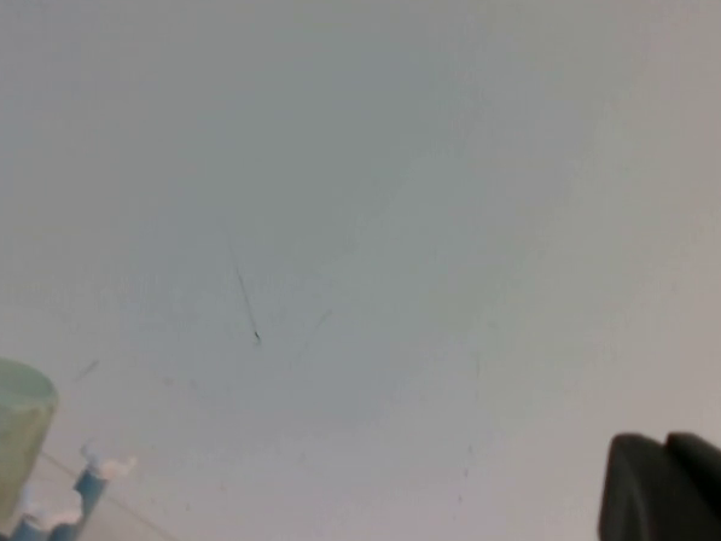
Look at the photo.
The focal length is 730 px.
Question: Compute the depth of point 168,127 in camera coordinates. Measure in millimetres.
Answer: Roughly 594 mm.

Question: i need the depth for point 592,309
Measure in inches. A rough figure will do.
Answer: Point 592,309 sits about 21 in away.

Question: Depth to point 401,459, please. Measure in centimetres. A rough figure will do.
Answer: Roughly 58 cm from the viewpoint.

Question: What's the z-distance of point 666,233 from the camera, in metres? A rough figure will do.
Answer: About 0.53 m.

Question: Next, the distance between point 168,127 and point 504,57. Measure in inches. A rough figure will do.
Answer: The distance is about 11 in.

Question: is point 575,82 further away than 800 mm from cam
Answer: no

